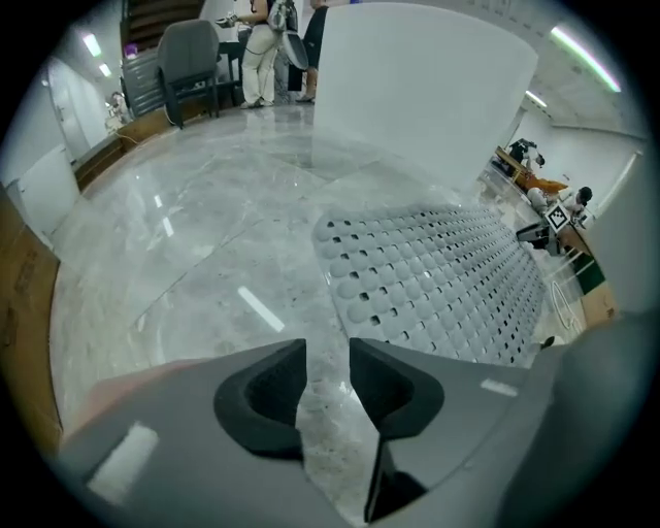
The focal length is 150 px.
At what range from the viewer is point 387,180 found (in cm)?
34.3

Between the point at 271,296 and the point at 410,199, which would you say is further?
the point at 410,199

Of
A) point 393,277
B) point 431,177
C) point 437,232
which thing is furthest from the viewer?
point 431,177

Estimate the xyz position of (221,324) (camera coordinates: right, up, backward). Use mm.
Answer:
(-114, -63, -137)

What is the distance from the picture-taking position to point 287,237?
207mm

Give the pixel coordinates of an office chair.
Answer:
[192,62]

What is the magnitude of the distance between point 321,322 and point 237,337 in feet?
0.284

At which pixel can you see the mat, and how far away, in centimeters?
(433, 289), 18.9 centimeters

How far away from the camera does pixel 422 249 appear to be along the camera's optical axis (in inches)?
8.95

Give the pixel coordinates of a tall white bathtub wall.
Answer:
(413, 93)

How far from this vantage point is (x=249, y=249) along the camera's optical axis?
7.46 inches

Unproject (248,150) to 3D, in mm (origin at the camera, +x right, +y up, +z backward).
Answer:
(-246, 339, -371)

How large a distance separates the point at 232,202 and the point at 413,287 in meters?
0.313

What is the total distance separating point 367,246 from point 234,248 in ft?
0.594

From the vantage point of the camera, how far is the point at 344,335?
0.149 meters

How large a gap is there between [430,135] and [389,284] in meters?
0.560

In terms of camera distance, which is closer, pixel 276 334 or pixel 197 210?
pixel 276 334

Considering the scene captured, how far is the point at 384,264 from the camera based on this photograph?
0.659 ft

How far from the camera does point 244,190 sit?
0.842 ft

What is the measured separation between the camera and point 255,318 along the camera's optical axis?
14.7 centimetres
